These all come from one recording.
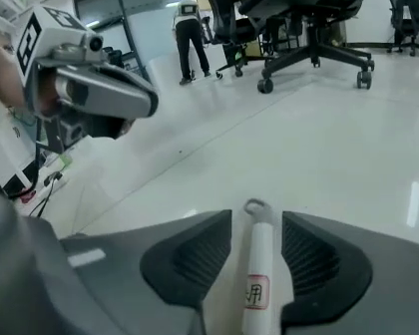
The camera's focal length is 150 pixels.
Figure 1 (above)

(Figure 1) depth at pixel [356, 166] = 15.2 cm
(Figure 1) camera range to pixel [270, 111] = 38.9 cm
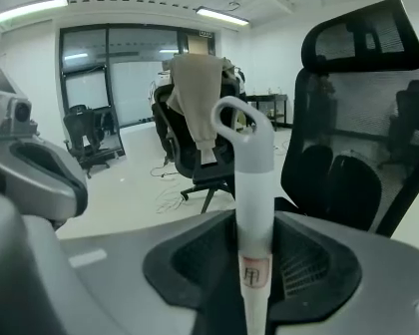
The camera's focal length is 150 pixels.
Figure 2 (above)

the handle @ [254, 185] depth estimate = 9.6 cm
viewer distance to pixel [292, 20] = 184.6 cm
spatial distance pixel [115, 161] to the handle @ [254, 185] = 324.9 cm
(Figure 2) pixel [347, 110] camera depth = 25.8 cm
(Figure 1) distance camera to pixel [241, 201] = 20.8 cm
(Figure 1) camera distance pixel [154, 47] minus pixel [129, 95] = 256.9 cm
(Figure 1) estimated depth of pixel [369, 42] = 112.7 cm
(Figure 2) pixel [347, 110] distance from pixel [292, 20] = 348.4 cm
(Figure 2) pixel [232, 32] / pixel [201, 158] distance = 386.3 cm
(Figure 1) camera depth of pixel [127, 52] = 254.3 cm
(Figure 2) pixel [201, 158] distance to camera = 98.8 cm
